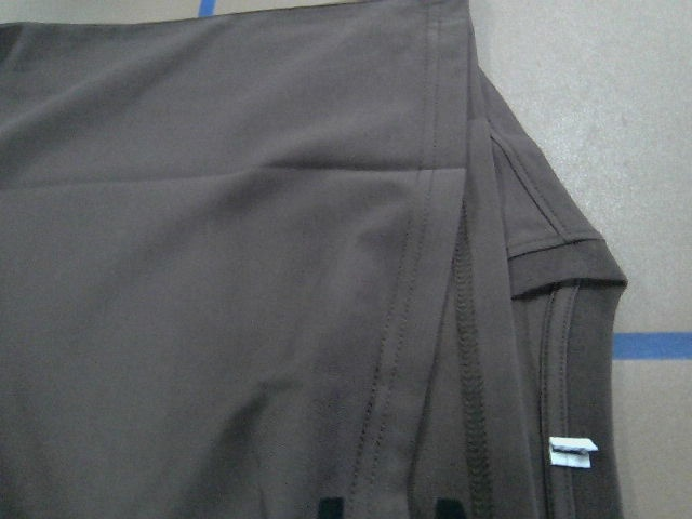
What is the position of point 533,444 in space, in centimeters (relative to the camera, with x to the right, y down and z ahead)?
(6.5, 6.5, 17.4)

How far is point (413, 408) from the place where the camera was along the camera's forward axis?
0.611 ft

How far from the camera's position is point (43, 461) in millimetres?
208

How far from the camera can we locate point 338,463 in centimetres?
18.2

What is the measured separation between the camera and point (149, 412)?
20.7cm

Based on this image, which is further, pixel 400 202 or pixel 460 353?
pixel 400 202

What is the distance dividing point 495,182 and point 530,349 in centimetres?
7.4

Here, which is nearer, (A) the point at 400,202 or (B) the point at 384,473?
(B) the point at 384,473

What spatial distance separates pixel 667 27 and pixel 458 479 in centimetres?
22.5

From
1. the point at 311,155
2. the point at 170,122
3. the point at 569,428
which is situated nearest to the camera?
the point at 569,428

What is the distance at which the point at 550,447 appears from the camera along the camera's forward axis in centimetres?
17.1

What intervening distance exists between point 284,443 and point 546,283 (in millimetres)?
117

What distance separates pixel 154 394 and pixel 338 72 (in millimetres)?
180

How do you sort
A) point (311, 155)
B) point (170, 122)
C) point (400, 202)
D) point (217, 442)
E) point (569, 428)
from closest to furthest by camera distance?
point (569, 428) → point (217, 442) → point (400, 202) → point (311, 155) → point (170, 122)

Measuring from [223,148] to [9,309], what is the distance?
0.130m

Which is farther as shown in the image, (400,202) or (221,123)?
(221,123)

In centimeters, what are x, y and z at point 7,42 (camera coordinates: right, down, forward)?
(-21.8, -13.8, 31.7)

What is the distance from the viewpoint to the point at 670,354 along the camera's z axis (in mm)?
179

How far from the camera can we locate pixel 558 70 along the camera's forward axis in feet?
0.778

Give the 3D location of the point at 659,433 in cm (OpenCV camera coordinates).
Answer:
(10.7, 6.0, 17.1)

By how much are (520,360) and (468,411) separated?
27 mm

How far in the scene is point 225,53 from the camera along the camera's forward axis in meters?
0.284

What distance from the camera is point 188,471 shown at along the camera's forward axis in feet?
0.636
